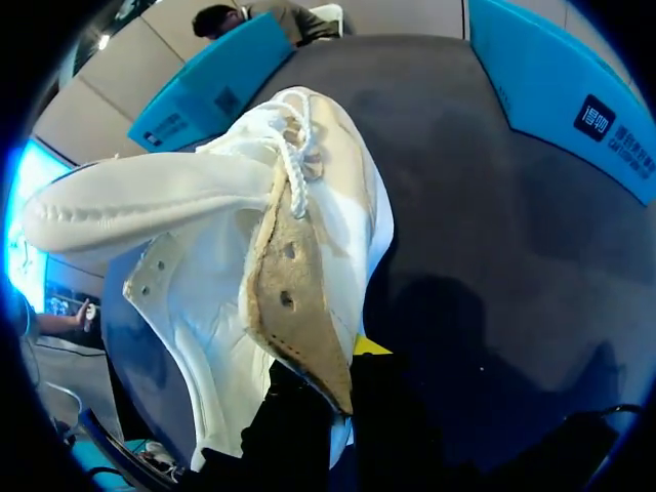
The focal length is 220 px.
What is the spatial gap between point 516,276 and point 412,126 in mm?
175

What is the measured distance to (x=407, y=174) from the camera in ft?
0.583

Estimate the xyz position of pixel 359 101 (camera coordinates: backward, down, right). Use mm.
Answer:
(-222, -187, 21)

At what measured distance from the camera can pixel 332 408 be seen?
0.062 m

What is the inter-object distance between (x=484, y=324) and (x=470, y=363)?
31 mm

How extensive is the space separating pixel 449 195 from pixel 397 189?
4.6 centimetres

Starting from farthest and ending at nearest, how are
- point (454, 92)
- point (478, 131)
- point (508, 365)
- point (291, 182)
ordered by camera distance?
point (454, 92), point (478, 131), point (508, 365), point (291, 182)

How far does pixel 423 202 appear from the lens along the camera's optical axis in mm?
167

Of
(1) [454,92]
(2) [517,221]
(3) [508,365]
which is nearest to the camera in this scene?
(3) [508,365]

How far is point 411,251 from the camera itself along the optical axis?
0.160 metres

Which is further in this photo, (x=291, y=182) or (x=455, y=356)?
(x=455, y=356)

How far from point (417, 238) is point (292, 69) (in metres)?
0.411

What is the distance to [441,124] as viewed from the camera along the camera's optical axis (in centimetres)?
18.3

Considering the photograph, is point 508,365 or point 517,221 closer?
point 508,365

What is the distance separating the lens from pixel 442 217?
0.160 meters

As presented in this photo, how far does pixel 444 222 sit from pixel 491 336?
0.321ft

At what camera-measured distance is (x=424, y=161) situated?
0.177 m

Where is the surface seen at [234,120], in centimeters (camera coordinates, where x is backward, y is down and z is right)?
(-28.7, -22.7, -18.7)

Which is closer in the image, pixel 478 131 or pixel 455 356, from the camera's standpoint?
pixel 455 356

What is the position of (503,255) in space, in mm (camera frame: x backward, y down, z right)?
(-137, 3, 128)

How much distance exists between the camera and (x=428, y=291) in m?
0.149

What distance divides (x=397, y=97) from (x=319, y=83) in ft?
0.445

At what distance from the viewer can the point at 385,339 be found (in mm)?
148
